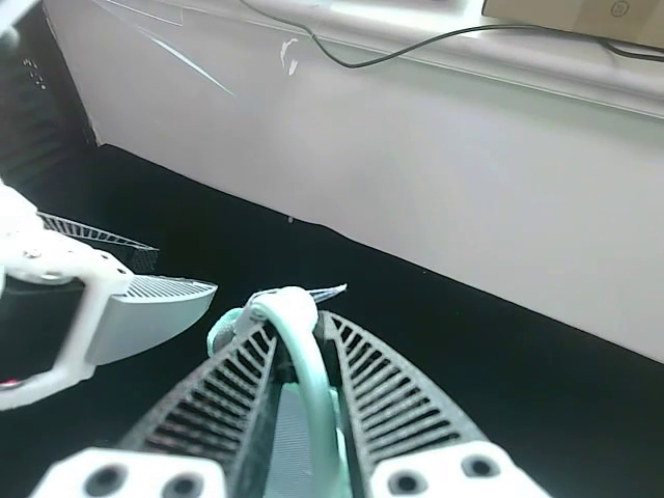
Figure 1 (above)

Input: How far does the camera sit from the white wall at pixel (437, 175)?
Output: 46.0 cm
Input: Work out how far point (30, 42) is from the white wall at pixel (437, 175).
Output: 58.8 cm
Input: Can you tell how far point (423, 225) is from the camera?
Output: 50.9 cm
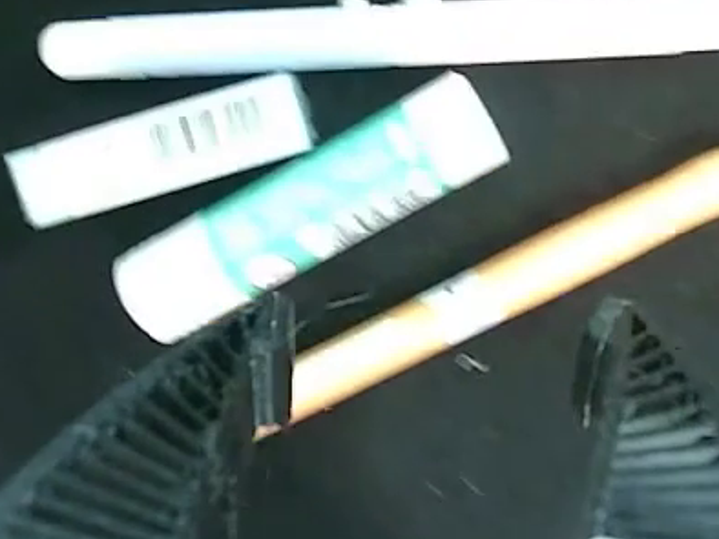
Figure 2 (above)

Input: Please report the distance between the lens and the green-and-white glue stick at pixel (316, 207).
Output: 17.0 cm
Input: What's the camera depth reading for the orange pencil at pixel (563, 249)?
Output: 17.7 cm
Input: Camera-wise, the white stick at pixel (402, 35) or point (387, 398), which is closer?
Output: the white stick at pixel (402, 35)
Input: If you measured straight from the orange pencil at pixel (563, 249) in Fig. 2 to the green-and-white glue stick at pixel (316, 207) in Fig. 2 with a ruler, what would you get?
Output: 5.4 cm
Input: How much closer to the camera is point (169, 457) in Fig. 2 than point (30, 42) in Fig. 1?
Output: 53.6 cm
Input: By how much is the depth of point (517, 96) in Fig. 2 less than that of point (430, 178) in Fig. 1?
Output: 29.1 cm
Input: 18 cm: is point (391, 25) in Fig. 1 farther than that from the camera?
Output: yes
